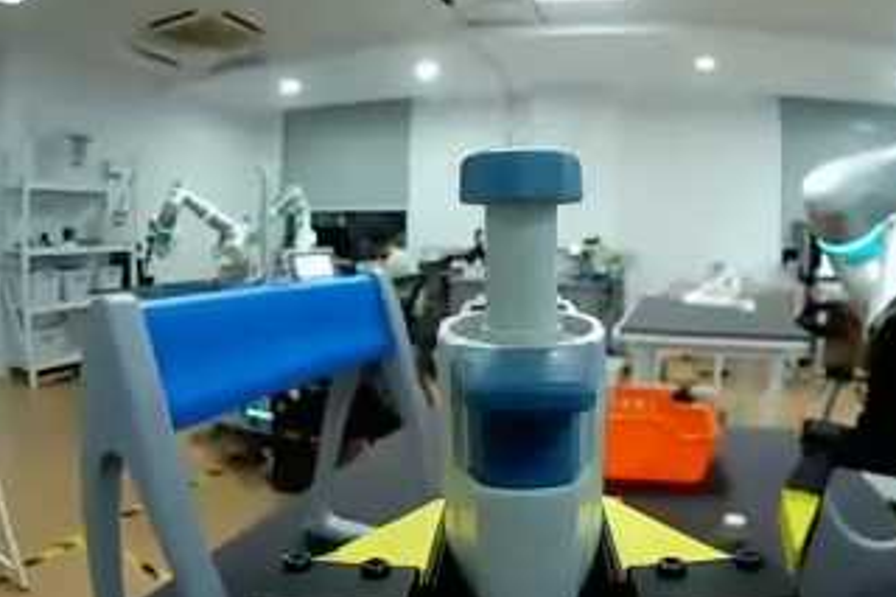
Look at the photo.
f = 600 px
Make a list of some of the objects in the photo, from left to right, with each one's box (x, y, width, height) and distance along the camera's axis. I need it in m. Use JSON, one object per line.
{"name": "orange plastic bin", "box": [605, 384, 115, 104], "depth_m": 0.707}
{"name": "white table", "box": [613, 291, 199, 138], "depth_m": 2.057}

